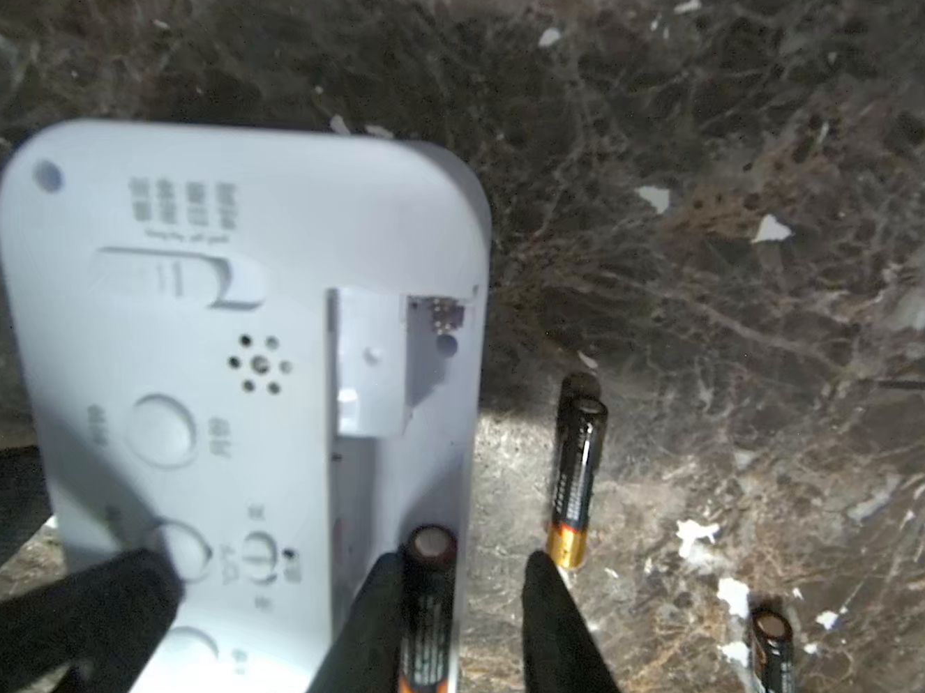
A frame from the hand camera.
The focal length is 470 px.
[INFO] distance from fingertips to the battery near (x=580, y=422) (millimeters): 42
